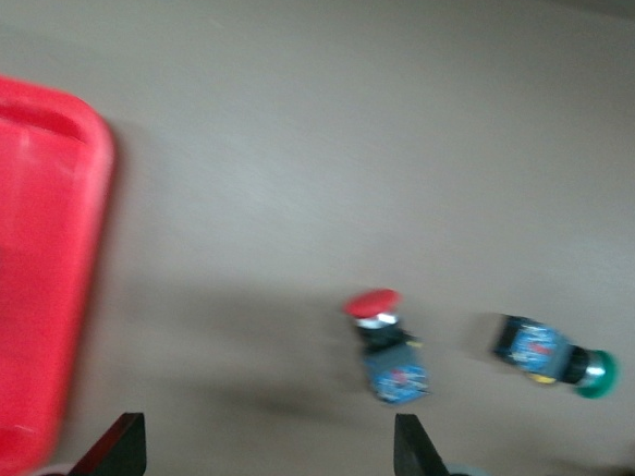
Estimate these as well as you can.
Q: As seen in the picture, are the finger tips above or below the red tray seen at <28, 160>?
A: The finger tips appear below the red tray seen at <28, 160> in the picture.
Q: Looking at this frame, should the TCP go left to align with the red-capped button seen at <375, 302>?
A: No.
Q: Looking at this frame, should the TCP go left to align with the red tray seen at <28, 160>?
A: Yes.
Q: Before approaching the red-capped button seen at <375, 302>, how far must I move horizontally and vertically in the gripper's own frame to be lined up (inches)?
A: Move 2.5 in right and 0.9 in up.
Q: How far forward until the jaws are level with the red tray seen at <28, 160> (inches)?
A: About 5.7 in, forward only.
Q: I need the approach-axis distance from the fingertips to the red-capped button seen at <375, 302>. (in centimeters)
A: Around 12.9 cm forward.
